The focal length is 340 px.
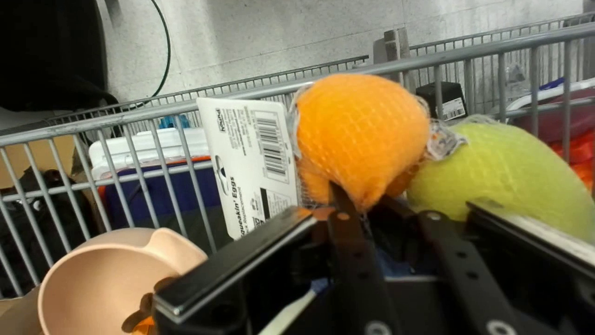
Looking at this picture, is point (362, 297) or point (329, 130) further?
point (329, 130)

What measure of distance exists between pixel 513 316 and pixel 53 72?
0.925 m

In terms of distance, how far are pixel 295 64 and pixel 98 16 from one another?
53.8cm

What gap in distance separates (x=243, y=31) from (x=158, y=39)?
240 millimetres

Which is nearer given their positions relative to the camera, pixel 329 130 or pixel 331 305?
pixel 331 305

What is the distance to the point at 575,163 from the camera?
0.572 m

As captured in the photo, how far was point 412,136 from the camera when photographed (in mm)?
161

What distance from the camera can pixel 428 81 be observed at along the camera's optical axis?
832 millimetres

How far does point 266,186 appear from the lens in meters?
0.213

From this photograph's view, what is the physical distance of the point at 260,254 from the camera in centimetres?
10.3

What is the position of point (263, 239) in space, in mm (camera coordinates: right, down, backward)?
(-11, 24, -111)

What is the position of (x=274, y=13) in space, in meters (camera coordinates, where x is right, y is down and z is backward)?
(-0.057, -0.402, -0.892)

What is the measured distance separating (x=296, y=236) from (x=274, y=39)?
0.878 metres

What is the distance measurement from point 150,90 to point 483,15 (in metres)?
0.906

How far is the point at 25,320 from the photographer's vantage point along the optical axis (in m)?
0.265

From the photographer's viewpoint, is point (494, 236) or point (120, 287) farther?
point (120, 287)

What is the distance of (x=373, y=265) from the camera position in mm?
92

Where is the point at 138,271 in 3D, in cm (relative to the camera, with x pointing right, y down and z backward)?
(-12.3, 8.1, -26.4)

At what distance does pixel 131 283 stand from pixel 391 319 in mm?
258

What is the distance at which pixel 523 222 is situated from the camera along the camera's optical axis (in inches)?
4.58

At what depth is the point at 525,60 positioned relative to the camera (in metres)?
0.808

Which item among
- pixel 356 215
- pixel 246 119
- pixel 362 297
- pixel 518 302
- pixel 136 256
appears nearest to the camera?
pixel 362 297

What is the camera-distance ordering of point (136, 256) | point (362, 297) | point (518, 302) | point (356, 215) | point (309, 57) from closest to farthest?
point (362, 297)
point (518, 302)
point (356, 215)
point (136, 256)
point (309, 57)
